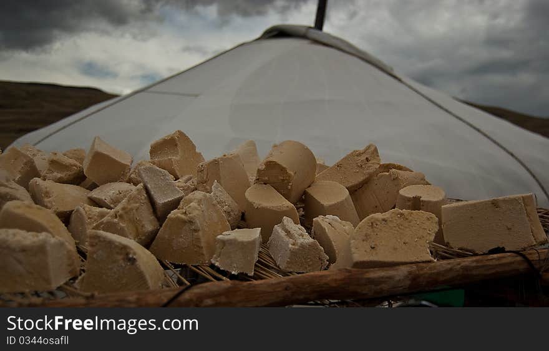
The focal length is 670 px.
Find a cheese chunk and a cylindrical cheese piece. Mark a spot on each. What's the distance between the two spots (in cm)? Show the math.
Cheese chunk: at (490, 224), depth ≈ 86.1 cm
Cylindrical cheese piece: at (288, 169), depth ≈ 90.9 cm
Gap in the image plane ≈ 26.6 cm
Depth gap = 90.9 − 86.1 = 4.8 cm
Straight-line distance = √(gap in the image plane² + depth gap²) = √(26.6² + 4.8²) = 27.0 cm
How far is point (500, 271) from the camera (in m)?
0.817
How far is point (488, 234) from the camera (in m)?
0.864
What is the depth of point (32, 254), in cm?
69.9
